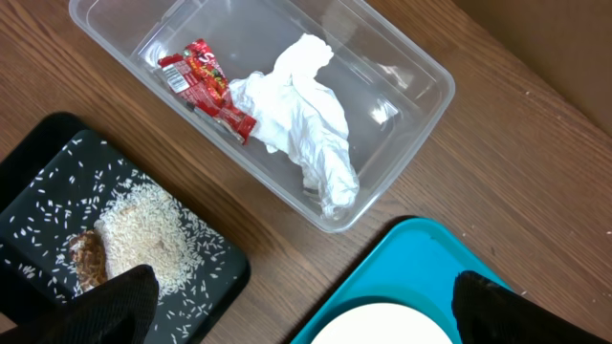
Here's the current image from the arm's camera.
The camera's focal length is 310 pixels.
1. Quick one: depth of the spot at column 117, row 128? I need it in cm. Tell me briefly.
It's about 36.0 cm away.
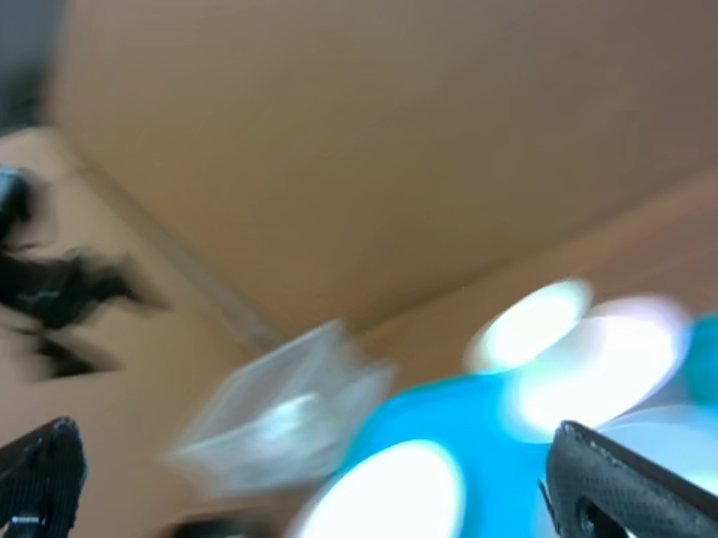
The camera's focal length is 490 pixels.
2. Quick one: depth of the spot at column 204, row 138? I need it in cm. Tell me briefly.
It's about 78.0 cm away.
